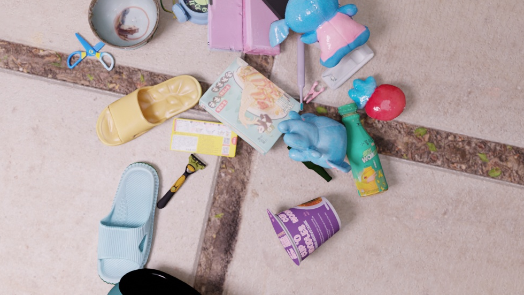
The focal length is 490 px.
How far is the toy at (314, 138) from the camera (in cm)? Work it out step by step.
Edge pixels: (277, 128), (347, 145)
True span parallel to the image plane ≈ 15.4 cm
Apparent span = sqrt((347 - 277)^2 + (145 - 128)^2) = 72 px
Depth = focal length * true span / apparent span = 490 * 15.4 / 72 = 104.8 cm
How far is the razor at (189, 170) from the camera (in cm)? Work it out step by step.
Edge pixels: (201, 160), (156, 205)
True span parallel to the image plane ≈ 14.6 cm
Apparent span = sqrt((201 - 156)^2 + (205 - 160)^2) = 64 px
Depth = focal length * true span / apparent span = 490 * 14.6 / 64 = 111.8 cm
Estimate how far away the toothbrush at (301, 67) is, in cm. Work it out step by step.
Edge pixels: (300, 35), (301, 108)
True span parallel to the image plane ≈ 17.0 cm
Apparent span = sqrt((301 - 300)^2 + (108 - 35)^2) = 73 px
Depth = focal length * true span / apparent span = 490 * 17.0 / 73 = 114.1 cm
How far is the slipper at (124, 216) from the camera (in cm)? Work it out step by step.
Edge pixels: (134, 162), (119, 281)
True span parallel to the image plane ≈ 26.7 cm
Apparent span = sqrt((134 - 119)^2 + (281 - 162)^2) = 120 px
Depth = focal length * true span / apparent span = 490 * 26.7 / 120 = 109.0 cm
